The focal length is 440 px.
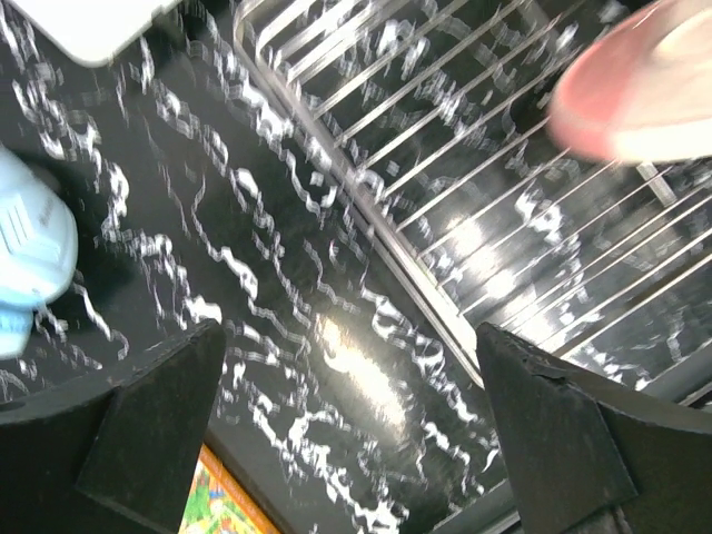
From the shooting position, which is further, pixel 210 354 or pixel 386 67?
pixel 386 67

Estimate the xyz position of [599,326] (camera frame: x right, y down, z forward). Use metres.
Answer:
(0.214, 0.049, 0.381)

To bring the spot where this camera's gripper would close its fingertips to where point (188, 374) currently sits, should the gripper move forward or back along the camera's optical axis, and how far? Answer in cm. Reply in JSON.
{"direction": "back", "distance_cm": 3.4}

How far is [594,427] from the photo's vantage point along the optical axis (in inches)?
3.05

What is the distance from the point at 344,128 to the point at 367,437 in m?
0.284

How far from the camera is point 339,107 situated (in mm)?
388

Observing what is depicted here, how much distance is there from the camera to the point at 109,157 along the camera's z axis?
0.407 m

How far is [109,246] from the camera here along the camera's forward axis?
1.350 ft

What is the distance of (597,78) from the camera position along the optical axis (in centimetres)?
28.9

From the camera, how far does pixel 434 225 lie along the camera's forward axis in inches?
15.23

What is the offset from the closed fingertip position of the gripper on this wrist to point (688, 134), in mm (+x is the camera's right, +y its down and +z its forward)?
(163, -86, 59)

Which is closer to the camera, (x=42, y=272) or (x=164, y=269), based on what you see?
(x=42, y=272)

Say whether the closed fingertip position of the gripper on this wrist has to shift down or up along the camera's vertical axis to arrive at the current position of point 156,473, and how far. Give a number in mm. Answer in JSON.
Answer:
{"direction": "down", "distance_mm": 27}

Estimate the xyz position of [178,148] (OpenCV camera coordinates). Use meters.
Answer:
(-0.166, -0.114, 0.401)

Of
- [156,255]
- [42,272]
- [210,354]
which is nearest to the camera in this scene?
[210,354]

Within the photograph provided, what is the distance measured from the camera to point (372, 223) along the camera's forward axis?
1.283 feet

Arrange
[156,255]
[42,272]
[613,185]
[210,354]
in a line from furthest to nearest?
[156,255] → [613,185] → [42,272] → [210,354]

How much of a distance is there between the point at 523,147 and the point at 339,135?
0.162 meters

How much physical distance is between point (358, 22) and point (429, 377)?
1.064 feet

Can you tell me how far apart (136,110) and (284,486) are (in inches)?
15.02

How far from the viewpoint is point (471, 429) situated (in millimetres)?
395

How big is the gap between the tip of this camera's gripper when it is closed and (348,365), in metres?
0.260

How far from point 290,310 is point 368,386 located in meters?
0.100

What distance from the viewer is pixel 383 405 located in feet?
1.310

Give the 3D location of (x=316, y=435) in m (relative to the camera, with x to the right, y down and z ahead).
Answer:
(-0.039, 0.154, 0.406)

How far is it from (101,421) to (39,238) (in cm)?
34.8
